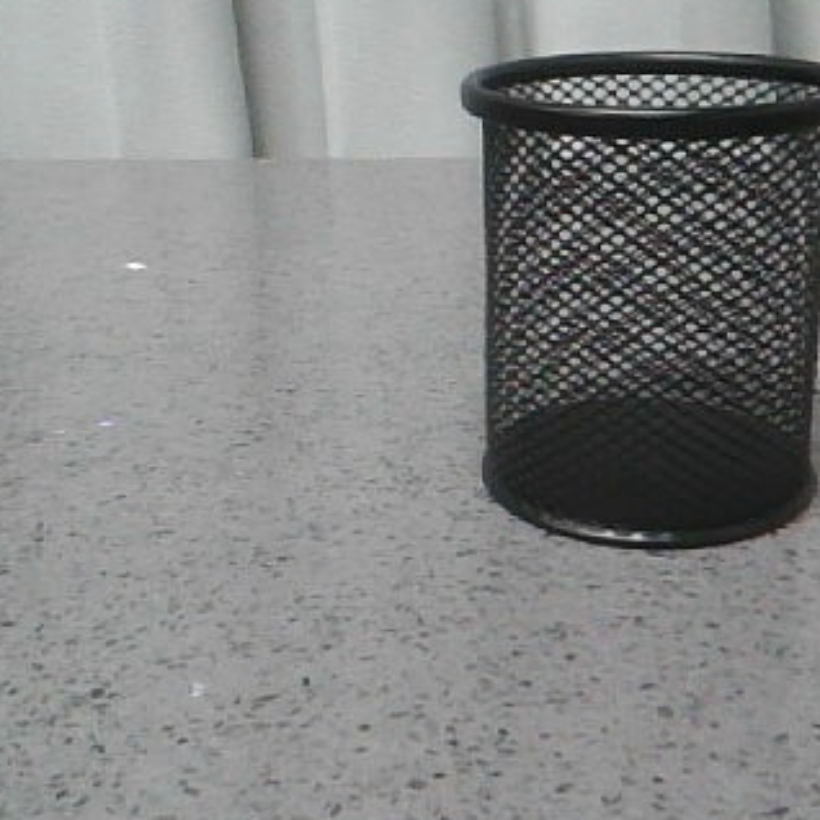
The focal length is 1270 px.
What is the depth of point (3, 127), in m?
0.706
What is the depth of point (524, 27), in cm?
70.1
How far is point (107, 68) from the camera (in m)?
0.697
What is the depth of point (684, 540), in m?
0.279
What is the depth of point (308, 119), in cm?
70.7
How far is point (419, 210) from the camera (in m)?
0.686
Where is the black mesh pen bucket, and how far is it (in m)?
(656, 295), 0.259 m
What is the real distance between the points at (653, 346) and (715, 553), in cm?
4.9
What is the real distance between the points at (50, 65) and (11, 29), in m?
0.027
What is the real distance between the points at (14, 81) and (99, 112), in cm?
4.8
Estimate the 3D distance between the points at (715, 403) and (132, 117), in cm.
49.1
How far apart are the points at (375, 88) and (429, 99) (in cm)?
2.9
